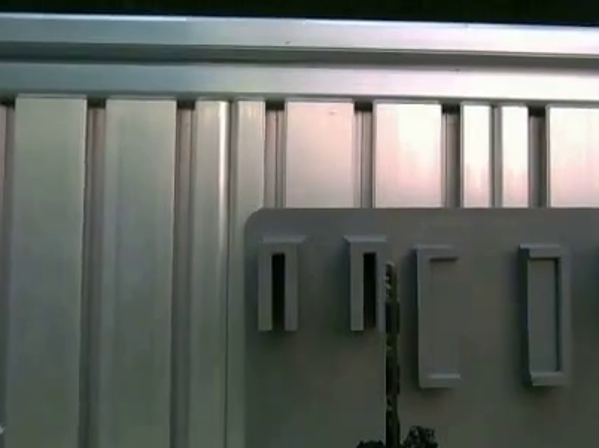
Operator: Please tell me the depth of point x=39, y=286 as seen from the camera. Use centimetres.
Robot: 26.5 centimetres
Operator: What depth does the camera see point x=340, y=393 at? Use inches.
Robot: 9.9 inches
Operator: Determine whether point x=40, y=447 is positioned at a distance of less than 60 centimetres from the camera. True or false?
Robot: true
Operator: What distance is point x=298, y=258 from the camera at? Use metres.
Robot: 0.241 metres
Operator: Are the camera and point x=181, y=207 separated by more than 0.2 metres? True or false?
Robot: true
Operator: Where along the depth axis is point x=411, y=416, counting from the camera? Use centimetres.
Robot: 24.8 centimetres
